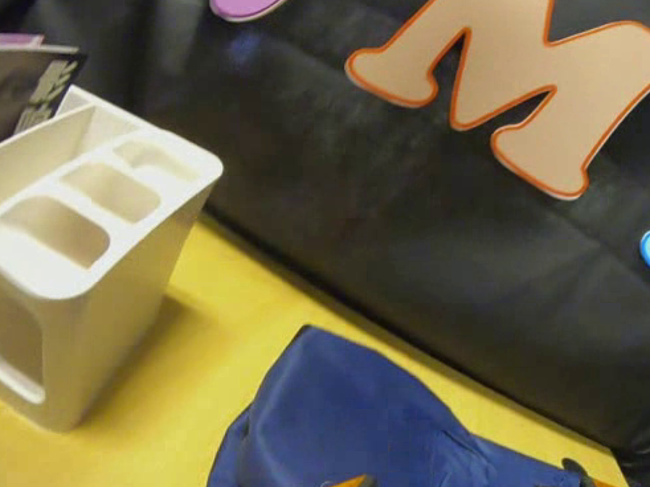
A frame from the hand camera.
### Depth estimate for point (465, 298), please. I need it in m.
Approx. 0.551 meters.

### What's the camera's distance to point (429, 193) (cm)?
Approx. 53.0 centimeters.

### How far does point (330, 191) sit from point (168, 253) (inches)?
Approx. 10.6 inches.

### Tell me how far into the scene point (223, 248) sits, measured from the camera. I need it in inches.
Approx. 25.1 inches.

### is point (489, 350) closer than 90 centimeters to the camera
Yes.

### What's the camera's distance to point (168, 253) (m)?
Approx. 0.357 meters.

